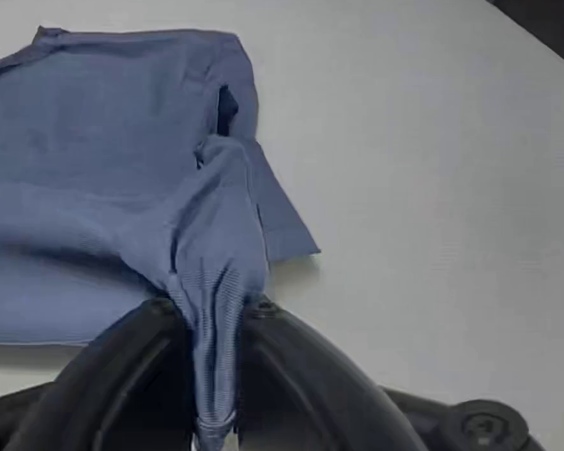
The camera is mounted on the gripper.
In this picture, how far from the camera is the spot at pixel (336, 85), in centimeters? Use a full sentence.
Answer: The distance between the lens and the spot at pixel (336, 85) is 30.6 centimeters.
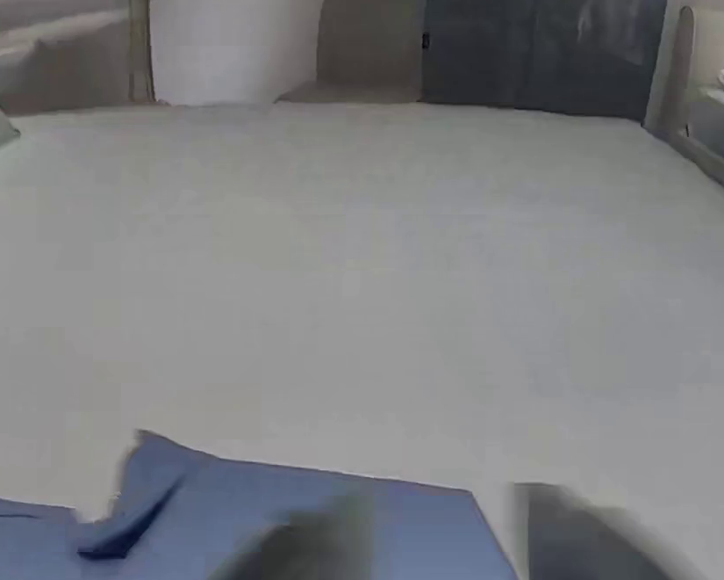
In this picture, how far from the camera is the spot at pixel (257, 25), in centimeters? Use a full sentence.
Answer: The distance between the lens and the spot at pixel (257, 25) is 233.4 centimeters.
